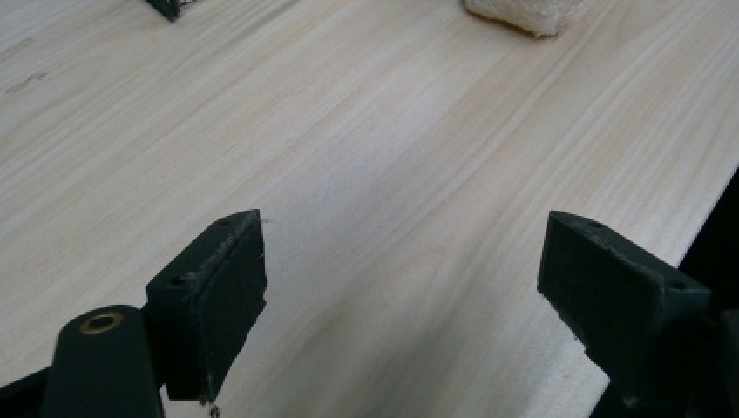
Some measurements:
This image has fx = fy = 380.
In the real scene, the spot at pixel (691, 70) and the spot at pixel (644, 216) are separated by eighty-six millimetres, point to point.
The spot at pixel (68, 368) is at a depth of fifty-three millimetres.
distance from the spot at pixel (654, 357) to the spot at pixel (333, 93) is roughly one hundred forty-nine millimetres
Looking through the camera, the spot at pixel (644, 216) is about one hundred forty-six millimetres away.
